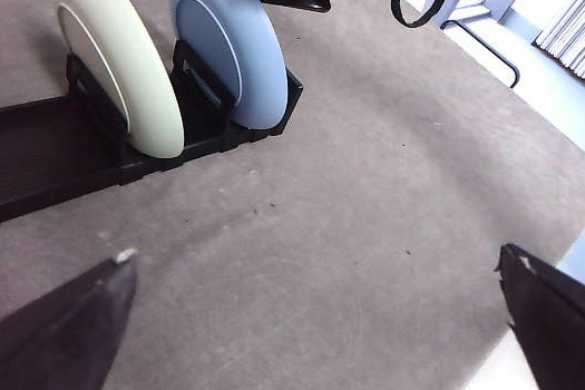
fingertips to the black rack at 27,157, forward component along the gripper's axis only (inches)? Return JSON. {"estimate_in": 13}
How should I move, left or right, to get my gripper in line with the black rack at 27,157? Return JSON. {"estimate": "left"}
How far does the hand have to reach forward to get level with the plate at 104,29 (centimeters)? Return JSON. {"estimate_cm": 28}
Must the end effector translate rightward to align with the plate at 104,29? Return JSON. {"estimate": false}
